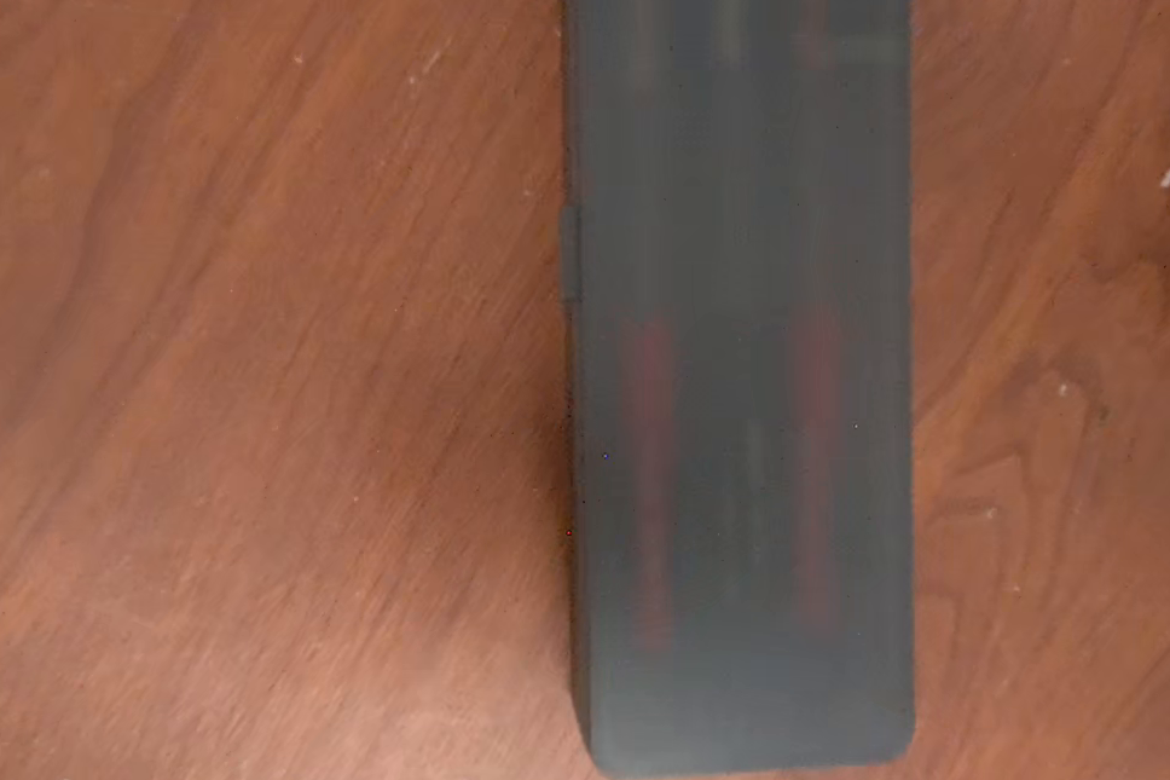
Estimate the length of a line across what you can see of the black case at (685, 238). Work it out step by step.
Physical size ≈ 7.4 cm
Endpoints: (563, 239), (908, 237)
Apparent size = √((908 − 563)² + (239 − 237)²) = 345 px
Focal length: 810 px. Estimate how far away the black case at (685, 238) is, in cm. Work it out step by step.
Distance = focal length × physical size / apparent size = 810 × 7.4 / 345 = 17.4 cm
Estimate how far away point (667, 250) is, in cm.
16.9
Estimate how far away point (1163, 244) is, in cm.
20.3
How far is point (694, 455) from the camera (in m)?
0.17
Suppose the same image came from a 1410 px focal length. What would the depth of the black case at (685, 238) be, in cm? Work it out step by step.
Distance = focal length × physical size / apparent size = 1410 × 7.4 / 345 = 30.2 cm
